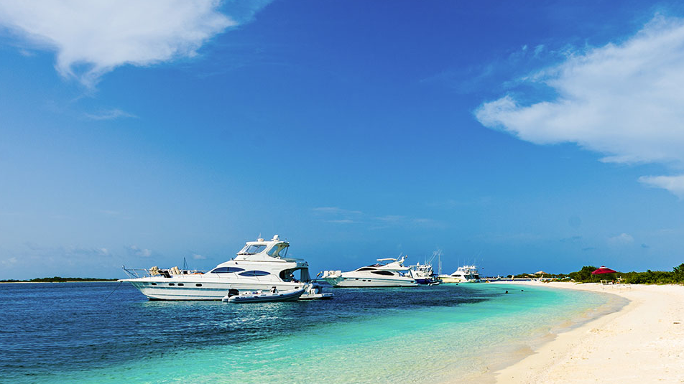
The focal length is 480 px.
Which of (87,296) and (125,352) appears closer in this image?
(125,352)

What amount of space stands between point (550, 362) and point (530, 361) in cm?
69

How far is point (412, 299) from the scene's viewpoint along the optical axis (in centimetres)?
4918

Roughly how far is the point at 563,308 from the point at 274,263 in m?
25.2

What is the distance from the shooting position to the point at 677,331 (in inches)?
524

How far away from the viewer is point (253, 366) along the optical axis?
14749 mm

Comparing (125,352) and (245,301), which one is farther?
(245,301)

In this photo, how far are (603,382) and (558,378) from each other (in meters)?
1.22

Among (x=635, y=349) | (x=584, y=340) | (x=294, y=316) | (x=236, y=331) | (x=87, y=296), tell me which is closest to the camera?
(x=635, y=349)

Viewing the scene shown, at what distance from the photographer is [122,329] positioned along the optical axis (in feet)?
89.8

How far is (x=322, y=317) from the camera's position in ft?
101

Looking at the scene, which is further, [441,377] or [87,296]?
[87,296]

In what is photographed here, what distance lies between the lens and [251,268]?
44916 millimetres

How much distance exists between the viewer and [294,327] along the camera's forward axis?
25.7m

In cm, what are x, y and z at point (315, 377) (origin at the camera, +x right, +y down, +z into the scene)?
(-59, 492, 1248)

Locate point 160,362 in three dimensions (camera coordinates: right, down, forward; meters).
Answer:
(-5.38, 5.61, 16.61)

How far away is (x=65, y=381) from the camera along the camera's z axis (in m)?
14.3

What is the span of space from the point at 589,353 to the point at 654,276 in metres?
64.1

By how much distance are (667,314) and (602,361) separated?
482 inches

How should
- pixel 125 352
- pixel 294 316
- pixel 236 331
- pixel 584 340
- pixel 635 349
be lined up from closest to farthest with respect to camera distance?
pixel 635 349 < pixel 584 340 < pixel 125 352 < pixel 236 331 < pixel 294 316

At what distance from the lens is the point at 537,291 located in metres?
66.2

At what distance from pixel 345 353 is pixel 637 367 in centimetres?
971

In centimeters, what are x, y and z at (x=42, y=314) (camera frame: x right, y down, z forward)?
(-1994, 938, 4005)
